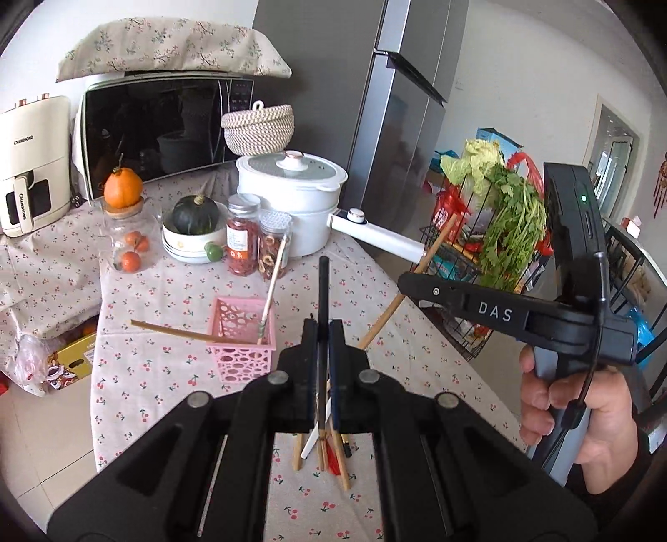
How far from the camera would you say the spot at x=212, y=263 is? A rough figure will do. Approximately 48 centimetres.
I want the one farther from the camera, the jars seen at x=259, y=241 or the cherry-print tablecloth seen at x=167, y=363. Looks like the jars.
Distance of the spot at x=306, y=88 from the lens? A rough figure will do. I'd estimate 66 centimetres.
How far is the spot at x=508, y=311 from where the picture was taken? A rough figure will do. It's 10 centimetres away.
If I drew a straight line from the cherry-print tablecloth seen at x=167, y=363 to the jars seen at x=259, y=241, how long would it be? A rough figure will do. Roughly 26 centimetres.
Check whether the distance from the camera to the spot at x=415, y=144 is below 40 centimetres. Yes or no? No.
